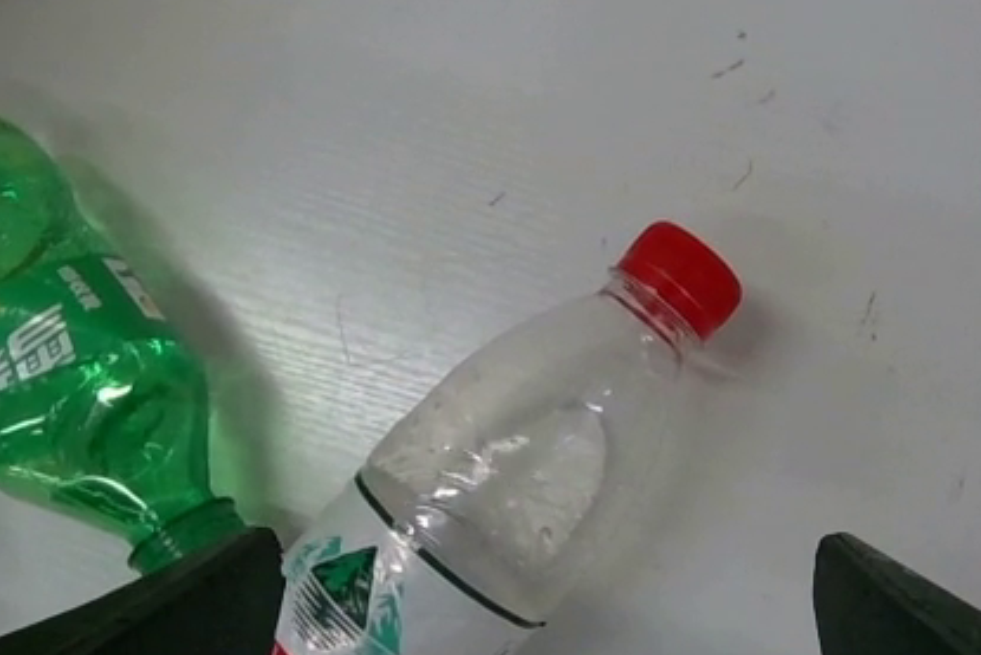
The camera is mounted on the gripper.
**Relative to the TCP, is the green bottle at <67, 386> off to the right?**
Nope.

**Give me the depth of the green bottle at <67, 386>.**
Approx. 23.8 cm.

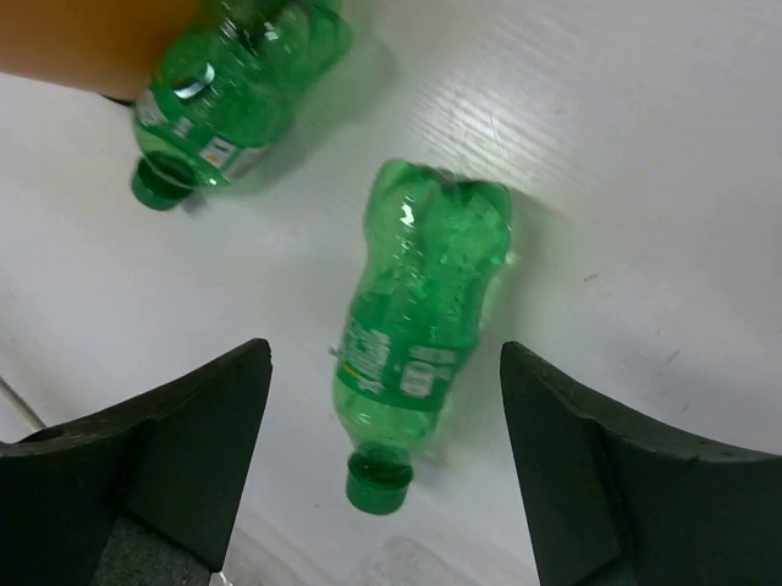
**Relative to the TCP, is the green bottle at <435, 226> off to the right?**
Yep.

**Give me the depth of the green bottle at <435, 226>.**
Approx. 17.6 cm.

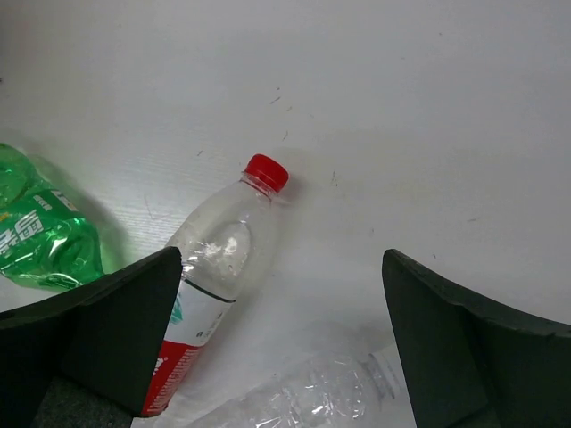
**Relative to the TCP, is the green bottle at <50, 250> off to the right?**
Nope.

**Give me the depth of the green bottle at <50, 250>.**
Approx. 23.7 cm.

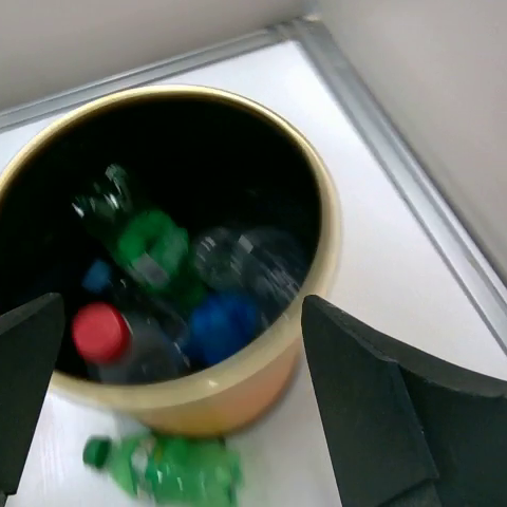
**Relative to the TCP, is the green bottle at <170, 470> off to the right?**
Nope.

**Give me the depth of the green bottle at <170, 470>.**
Approx. 37.2 cm.

